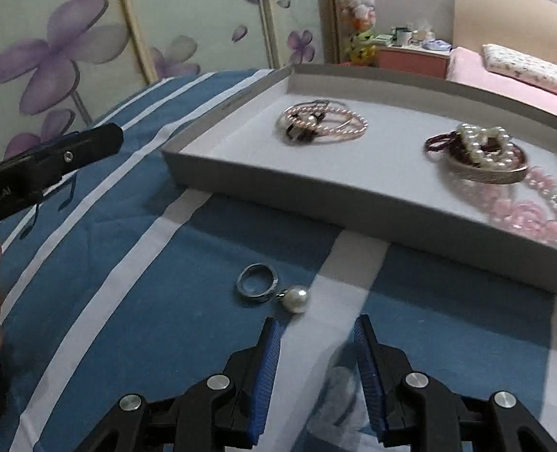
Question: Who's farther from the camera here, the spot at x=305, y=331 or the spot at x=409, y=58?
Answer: the spot at x=409, y=58

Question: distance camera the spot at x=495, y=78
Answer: 1.065 metres

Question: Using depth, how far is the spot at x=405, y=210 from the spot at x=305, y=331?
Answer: 0.073 metres

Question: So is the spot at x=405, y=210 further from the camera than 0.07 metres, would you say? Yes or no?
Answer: yes

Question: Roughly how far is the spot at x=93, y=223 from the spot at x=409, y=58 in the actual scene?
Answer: 1.877 metres

